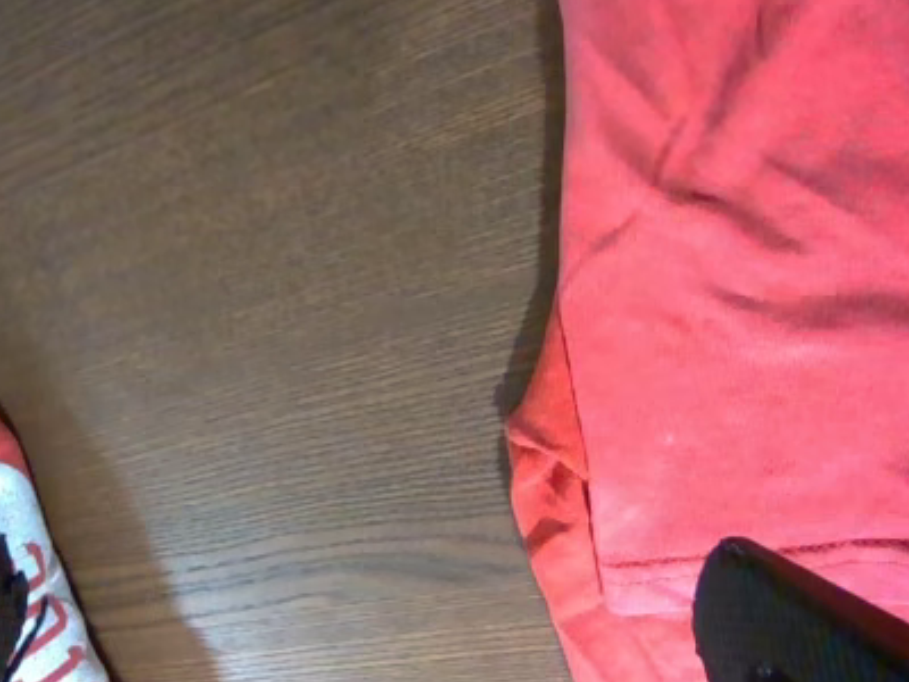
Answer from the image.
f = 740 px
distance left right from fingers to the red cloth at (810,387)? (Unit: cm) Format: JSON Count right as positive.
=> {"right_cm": 11.8}
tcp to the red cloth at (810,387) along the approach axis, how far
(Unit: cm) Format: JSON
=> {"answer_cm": 9.4}
